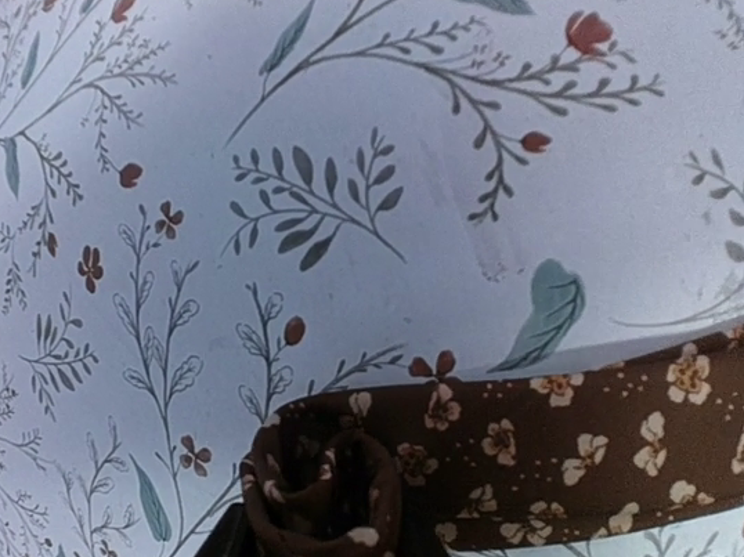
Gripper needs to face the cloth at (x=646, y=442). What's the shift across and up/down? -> right by 2.6 inches, up by 1.0 inches
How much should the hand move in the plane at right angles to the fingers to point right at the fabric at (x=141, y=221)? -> left by 2.4 inches, up by 1.7 inches
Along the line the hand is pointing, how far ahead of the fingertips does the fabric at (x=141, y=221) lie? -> around 3.2 inches
